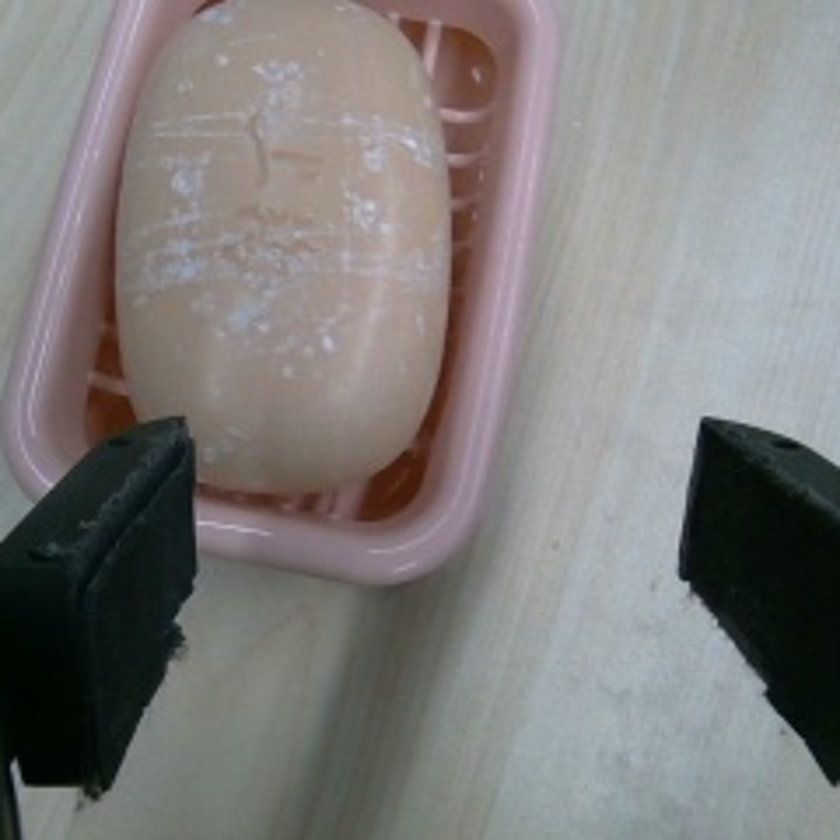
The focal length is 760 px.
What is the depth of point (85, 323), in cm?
14.6
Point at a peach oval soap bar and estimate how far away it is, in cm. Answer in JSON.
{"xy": [285, 218], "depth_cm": 12.2}
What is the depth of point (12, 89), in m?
0.176
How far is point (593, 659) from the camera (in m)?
0.154
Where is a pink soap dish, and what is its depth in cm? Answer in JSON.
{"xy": [376, 533], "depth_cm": 12.7}
